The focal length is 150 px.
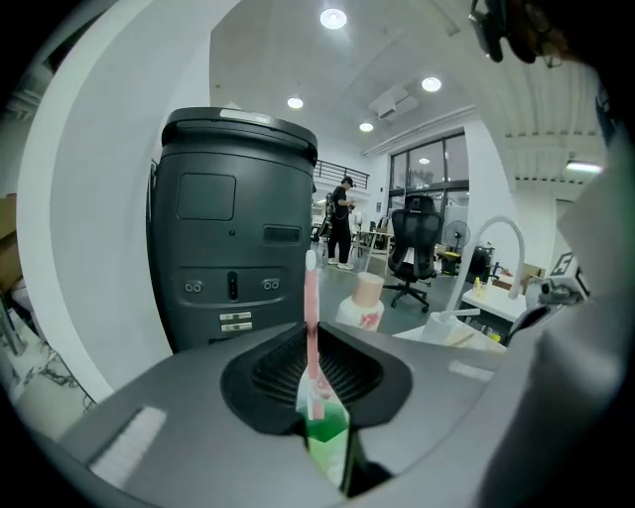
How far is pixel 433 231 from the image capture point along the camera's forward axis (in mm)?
1176

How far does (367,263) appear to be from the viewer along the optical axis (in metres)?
2.68

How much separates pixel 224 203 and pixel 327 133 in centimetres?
682.9

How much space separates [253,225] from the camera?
1.322 feet

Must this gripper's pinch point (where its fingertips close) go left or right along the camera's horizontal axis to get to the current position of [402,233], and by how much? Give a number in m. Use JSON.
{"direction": "right", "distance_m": 0.903}

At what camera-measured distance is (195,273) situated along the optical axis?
35.5 cm

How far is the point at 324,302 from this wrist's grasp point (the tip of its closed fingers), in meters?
1.55

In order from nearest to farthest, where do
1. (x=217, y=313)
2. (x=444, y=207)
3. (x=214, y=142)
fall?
(x=214, y=142) < (x=217, y=313) < (x=444, y=207)

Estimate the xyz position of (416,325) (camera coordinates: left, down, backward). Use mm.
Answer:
(-935, 689, -1131)

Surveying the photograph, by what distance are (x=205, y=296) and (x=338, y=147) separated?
725.4cm

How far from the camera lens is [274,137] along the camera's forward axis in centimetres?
35.7

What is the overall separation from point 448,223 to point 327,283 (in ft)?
14.81

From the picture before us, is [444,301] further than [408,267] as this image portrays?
Yes

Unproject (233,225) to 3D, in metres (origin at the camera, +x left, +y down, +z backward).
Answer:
(0.219, -0.068, -0.379)

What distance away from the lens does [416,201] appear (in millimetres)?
1242

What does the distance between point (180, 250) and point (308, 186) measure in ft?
1.43

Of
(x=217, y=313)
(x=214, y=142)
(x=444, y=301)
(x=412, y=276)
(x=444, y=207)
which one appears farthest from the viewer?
(x=444, y=207)

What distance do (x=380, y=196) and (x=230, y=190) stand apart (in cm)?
705.4

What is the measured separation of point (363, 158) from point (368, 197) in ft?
6.33

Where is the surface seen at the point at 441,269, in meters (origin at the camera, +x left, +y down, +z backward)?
(-3.350, 0.492, -3.245)

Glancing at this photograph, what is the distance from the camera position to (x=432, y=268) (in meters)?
1.26

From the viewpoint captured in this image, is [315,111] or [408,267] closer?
[408,267]

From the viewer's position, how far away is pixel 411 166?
5022mm

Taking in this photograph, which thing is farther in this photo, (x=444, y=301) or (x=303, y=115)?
(x=303, y=115)

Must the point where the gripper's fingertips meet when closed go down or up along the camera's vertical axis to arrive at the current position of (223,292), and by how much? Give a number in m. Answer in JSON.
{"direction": "down", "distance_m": 0.069}

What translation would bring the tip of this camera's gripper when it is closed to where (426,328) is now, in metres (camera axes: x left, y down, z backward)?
(-0.238, 0.118, -0.152)

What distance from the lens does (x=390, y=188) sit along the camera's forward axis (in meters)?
6.10
